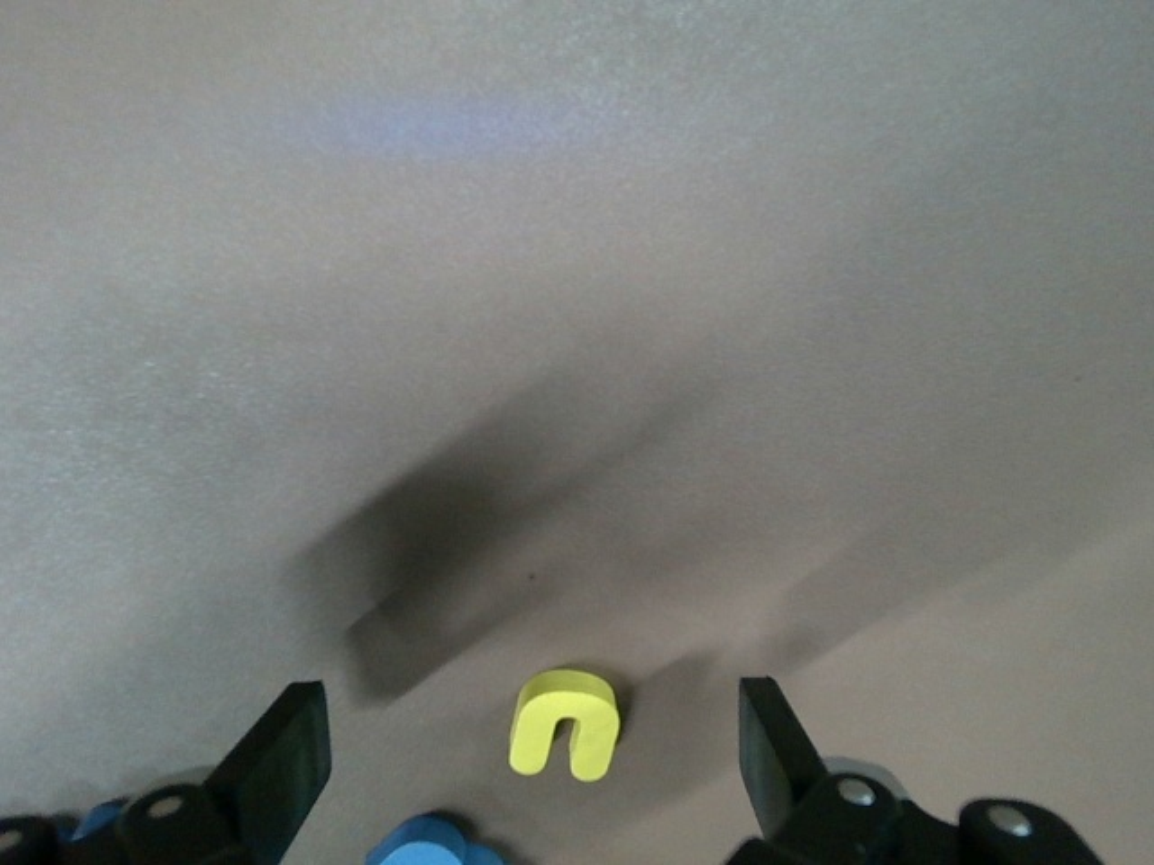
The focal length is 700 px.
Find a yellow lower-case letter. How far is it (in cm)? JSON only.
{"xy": [570, 692], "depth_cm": 15.6}
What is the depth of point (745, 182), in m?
0.131
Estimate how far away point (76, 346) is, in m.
0.130
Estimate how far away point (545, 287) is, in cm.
13.4
